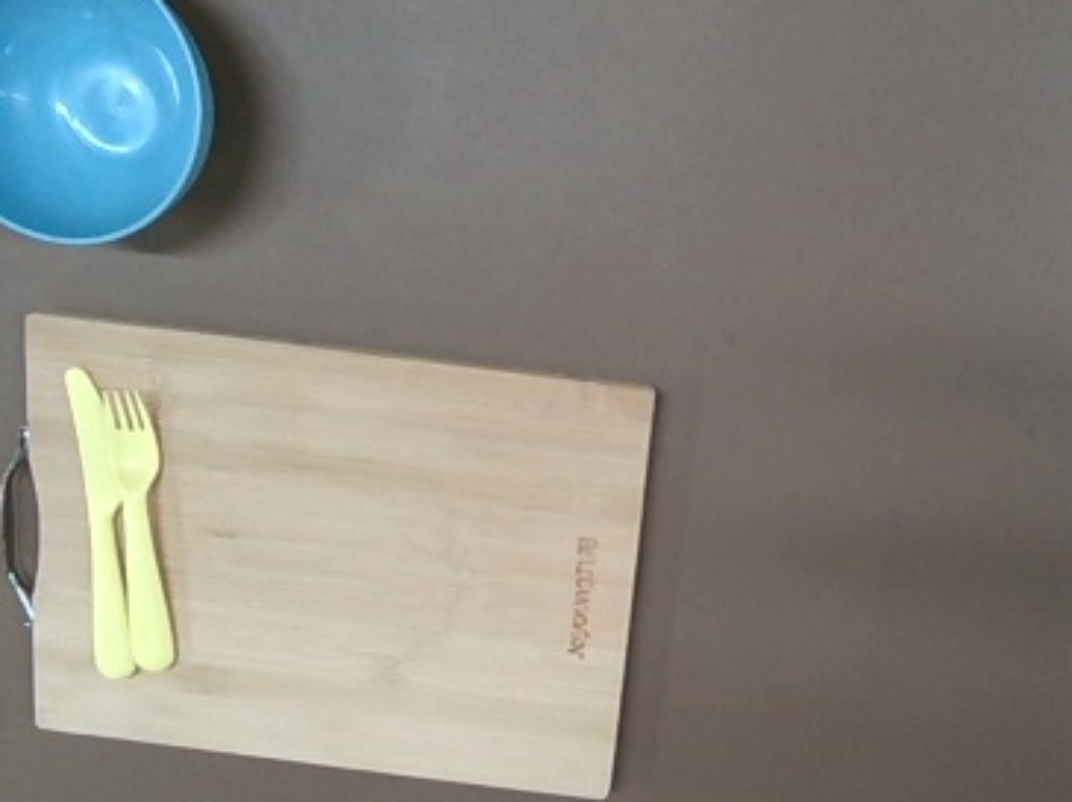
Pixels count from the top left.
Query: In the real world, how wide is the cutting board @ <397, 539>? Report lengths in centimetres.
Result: 32.6
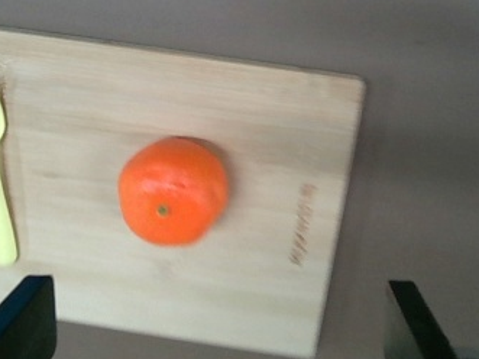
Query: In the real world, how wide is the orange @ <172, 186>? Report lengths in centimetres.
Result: 7.4
